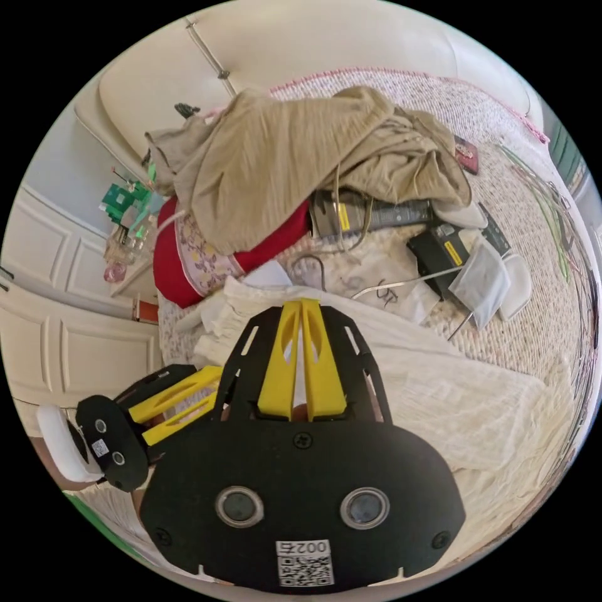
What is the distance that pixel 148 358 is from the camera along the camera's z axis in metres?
1.046

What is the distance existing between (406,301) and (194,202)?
36.2 cm

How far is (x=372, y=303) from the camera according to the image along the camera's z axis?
25.8cm

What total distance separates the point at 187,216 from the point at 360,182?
0.291m

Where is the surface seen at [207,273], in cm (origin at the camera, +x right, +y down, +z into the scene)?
(-17.0, -5.4, 28.2)

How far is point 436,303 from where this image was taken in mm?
239

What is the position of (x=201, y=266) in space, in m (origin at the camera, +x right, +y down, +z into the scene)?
(-0.178, -0.066, 0.273)

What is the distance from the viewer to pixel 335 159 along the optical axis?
0.157 meters

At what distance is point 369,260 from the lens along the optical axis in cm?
27.5

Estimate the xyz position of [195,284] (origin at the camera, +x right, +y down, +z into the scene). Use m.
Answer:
(-0.199, -0.037, 0.289)

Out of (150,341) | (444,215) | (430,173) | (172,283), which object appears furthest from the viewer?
(150,341)

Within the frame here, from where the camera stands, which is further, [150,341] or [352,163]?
[150,341]

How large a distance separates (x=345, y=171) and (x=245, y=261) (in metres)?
0.209

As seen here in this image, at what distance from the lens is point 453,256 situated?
0.216 metres

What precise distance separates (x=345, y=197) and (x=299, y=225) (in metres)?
0.087

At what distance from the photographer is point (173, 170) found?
0.747ft

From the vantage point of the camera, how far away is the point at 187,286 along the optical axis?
0.288 m

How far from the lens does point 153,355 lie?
1.079m

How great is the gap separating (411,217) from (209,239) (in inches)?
12.69

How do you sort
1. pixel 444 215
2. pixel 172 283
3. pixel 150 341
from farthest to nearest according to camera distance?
pixel 150 341
pixel 172 283
pixel 444 215

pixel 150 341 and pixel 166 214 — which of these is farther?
pixel 150 341

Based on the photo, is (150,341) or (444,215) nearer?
(444,215)

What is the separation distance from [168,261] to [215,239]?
0.138 m
